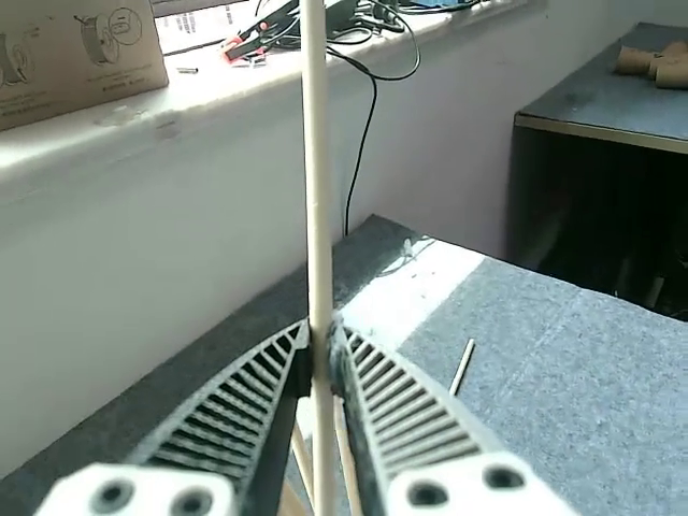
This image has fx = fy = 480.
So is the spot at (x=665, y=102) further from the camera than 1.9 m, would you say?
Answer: no
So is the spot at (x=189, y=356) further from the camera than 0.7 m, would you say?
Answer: no
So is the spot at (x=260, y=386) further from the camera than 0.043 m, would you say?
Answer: yes
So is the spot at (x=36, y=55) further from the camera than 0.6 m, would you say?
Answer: no
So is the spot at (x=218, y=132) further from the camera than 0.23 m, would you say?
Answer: yes
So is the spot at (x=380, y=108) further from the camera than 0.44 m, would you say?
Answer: yes
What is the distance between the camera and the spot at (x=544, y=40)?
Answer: ~1.117 m
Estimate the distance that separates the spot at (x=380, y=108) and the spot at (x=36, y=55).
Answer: ~0.429 m
